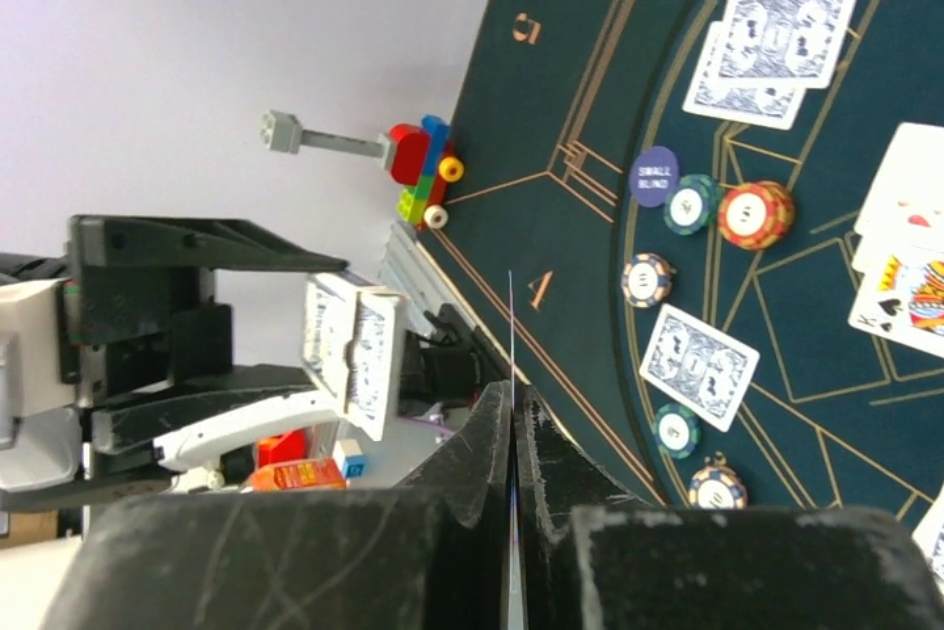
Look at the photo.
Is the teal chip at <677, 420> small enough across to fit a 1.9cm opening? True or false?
false
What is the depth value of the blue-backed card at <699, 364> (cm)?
About 42.0cm.
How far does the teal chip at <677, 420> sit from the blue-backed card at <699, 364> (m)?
Just about 0.046m.
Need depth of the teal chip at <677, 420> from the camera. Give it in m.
Somewhere near 0.426m.
